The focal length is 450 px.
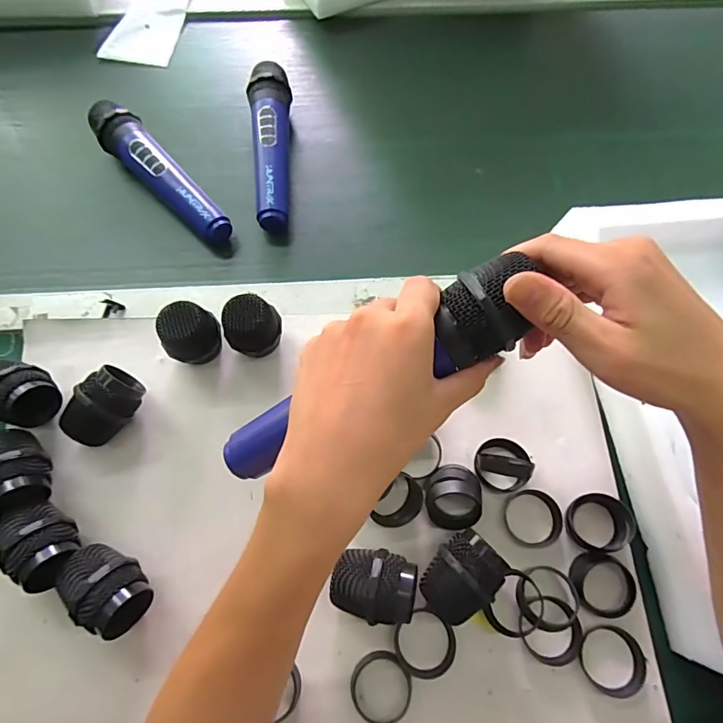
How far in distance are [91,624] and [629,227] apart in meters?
0.520

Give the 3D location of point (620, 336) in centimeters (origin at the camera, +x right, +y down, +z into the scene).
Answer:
(12.0, -1.2, 20.9)

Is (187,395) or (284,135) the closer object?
(187,395)

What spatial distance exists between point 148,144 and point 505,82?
43.5cm

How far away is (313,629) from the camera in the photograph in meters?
0.343

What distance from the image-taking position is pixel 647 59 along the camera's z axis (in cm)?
54.6

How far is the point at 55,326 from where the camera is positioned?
41.5cm

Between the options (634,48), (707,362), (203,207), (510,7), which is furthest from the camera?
(510,7)

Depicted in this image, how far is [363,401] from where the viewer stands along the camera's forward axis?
20.5 cm

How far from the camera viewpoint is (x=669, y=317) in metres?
0.209

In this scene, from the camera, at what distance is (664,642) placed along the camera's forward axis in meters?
0.336

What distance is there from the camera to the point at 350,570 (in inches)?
12.65

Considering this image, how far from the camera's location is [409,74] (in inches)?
23.22

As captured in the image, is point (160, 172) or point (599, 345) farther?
point (160, 172)

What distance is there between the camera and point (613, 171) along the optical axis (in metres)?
0.497

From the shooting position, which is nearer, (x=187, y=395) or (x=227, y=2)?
(x=187, y=395)

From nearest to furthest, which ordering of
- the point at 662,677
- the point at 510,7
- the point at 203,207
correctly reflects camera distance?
the point at 662,677 → the point at 203,207 → the point at 510,7

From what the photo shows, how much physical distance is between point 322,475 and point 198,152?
488mm

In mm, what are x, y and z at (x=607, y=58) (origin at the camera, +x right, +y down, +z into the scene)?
(297, -366, 547)

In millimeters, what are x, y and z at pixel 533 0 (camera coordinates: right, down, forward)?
(234, -491, 616)

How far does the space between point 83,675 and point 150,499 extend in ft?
0.422

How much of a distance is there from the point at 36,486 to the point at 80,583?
8.9 cm

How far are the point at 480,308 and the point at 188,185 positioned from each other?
358 millimetres
